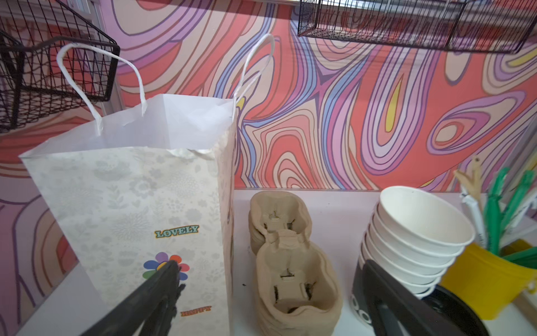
1. Suppose a sheet of paper hides the photo's right half. Would most of the bag at (x=131, y=203) be hidden?
no
2. Panning which way, left or right, would bring the bag at (x=131, y=203) through the centre of the view before it exits?
left
